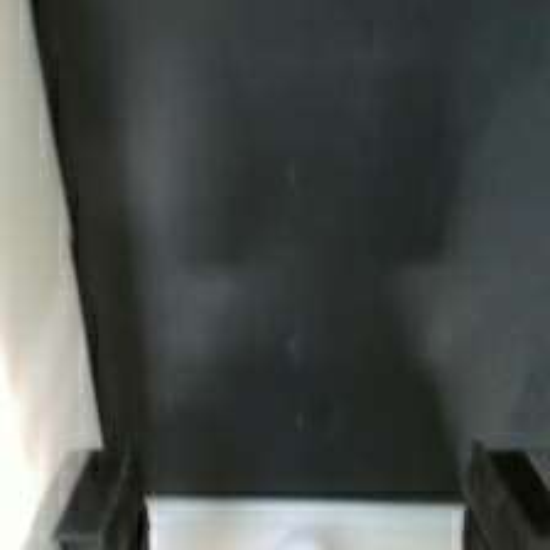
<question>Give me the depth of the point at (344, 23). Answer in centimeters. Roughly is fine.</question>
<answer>Roughly 8 cm from the viewpoint.</answer>
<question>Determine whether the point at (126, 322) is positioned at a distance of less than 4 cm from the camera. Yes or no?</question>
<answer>no</answer>
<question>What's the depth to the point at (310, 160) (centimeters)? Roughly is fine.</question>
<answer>The point at (310, 160) sits about 9 cm away.</answer>
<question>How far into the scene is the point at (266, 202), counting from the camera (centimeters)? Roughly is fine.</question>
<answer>About 9 cm from the camera.</answer>
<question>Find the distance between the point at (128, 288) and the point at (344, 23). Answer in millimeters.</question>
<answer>About 64 mm.</answer>
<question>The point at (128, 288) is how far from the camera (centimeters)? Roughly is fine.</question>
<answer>10 cm.</answer>
